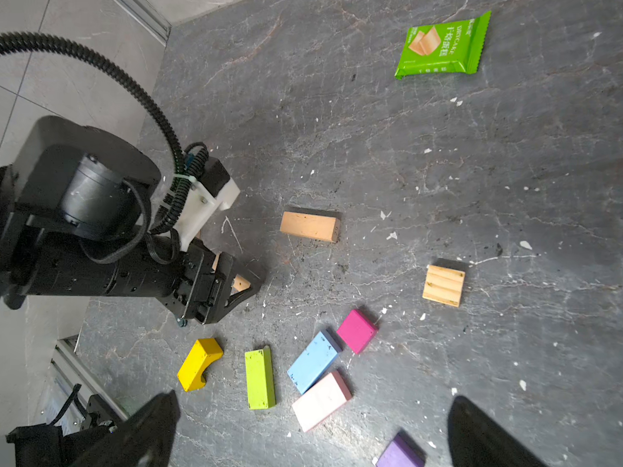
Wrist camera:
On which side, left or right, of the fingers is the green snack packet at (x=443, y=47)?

Right

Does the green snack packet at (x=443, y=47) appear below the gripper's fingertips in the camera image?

Nope

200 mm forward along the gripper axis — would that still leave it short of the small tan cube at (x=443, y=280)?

Nope

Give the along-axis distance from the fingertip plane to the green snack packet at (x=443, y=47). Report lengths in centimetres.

About 27.6 cm

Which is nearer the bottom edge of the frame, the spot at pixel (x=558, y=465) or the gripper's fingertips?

The spot at pixel (x=558, y=465)

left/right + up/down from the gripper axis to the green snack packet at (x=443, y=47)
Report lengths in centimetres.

Right: 13.8 cm, up: 13.3 cm

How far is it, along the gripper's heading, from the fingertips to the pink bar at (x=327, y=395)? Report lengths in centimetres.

About 12.5 cm

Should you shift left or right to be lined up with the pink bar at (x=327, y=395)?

Right

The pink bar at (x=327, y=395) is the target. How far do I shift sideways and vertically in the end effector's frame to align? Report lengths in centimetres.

Right: 1.7 cm, down: 16.1 cm

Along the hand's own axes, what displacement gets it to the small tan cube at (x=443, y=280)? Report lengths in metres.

Right: 0.119 m, down: 0.046 m, forward: 0.145 m

